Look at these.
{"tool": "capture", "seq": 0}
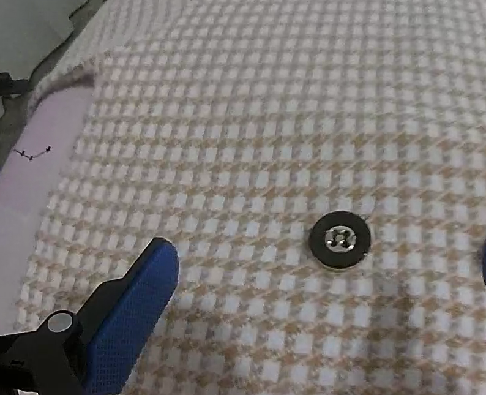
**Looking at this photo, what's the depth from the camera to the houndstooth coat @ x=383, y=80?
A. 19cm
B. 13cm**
A. 19cm

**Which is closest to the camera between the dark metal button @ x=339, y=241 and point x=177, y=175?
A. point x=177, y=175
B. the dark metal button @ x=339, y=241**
B. the dark metal button @ x=339, y=241

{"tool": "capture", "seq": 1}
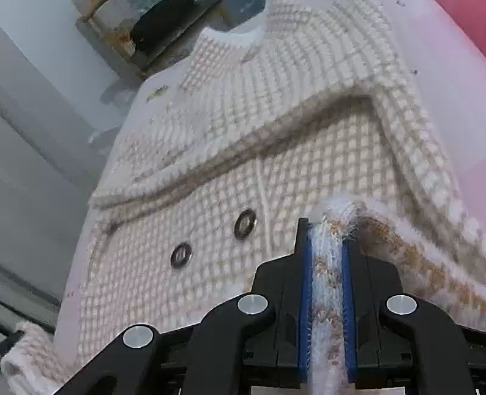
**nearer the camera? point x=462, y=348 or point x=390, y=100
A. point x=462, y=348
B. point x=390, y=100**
A. point x=462, y=348

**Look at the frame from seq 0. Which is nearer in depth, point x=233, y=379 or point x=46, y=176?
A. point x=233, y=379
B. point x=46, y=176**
A. point x=233, y=379

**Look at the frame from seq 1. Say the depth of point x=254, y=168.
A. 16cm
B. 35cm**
B. 35cm

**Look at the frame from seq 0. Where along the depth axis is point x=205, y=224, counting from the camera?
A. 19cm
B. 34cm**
A. 19cm

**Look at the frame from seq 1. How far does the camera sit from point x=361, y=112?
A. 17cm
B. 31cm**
B. 31cm

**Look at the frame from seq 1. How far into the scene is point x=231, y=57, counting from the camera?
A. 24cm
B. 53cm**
B. 53cm

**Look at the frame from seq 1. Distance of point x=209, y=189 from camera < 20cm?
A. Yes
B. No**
B. No

